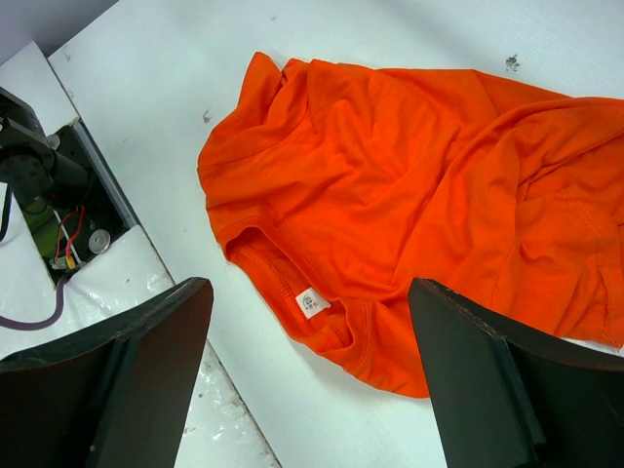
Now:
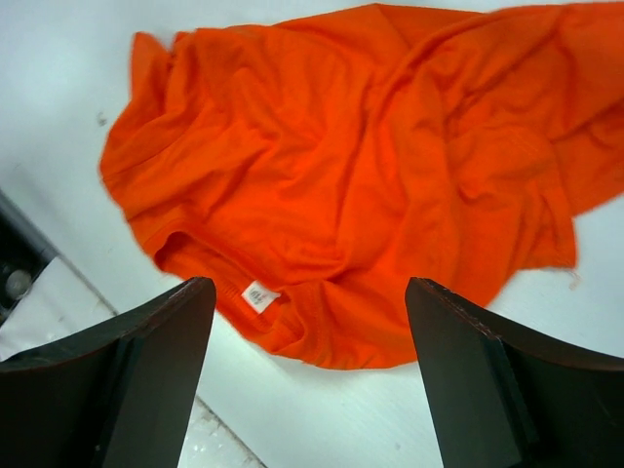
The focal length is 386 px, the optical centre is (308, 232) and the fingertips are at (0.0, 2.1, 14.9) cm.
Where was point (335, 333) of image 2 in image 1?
[376, 352]
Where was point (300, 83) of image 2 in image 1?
[392, 123]
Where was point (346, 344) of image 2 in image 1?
[384, 365]
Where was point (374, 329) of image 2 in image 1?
[415, 356]
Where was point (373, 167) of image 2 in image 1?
[444, 210]
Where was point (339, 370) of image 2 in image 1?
[373, 387]
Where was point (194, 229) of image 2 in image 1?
[267, 229]
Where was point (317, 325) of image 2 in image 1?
[364, 339]
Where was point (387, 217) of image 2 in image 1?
[448, 258]
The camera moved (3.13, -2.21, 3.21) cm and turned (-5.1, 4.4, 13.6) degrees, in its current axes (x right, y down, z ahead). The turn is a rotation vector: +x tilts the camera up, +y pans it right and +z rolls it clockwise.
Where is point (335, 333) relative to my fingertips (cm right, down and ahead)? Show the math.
Match in image 1: (376, 352)
Lens distortion: small
Corrected for the turn = (376, 352) rotated by (5.1, -4.4, -13.6) degrees = (366, 299)
Shift in y = 299 - 333 = -34 px
Pixels from centre = 299 - 232 = 67 px
Depth = (focal length * move down - pixels from centre * move ahead) / shift = (386 * (-2.21) - 67 * 3.21) / (-34) = (-853.06 - 215.07) / (-34) = -1068.13 / (-34) = 31.4 cm
Right of the camera = (x - centre x) * depth / focal length = (335 - 308) * 31.4 / 386 = 2.2 cm
Down from the camera = (y - centre y) * depth / focal length = (333 - 232) * 31.4 / 386 = 8.2 cm
Offset = (right, down, depth) - fingertips = (2.2, 8.2, 31.4) - (0.0, 2.1, 14.9) = (2.2, 6.1, 16.5) cm
Between the fingers? no
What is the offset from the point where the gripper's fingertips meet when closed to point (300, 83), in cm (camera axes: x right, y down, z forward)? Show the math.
Match in image 1: (392, 123)
Lens distortion: small
Corrected for the turn = (392, 123) rotated by (5.1, -4.4, -13.6) degrees = (331, 73)
Shift in x = 331 - 300 = 31 px
Pixels from centre = 331 - 308 = 23 px
Depth = (focal length * move right - pixels from centre * move ahead) / shift = (386 * 3.13 - 23 * 3.21) / 31 = (1208.18 - 73.83) / 31 = 1134.35 / 31 = 36.6 cm
Right of the camera = (x - centre x) * depth / focal length = (300 - 308) * 36.6 / 386 = -0.8 cm
Down from the camera = (y - centre y) * depth / focal length = (83 - 232) * 36.6 / 386 = -14.1 cm
Offset = (right, down, depth) - fingertips = (-0.8, -14.1, 36.6) - (0.0, 2.1, 14.9) = (-0.8, -16.2, 21.7) cm
Between the fingers? no
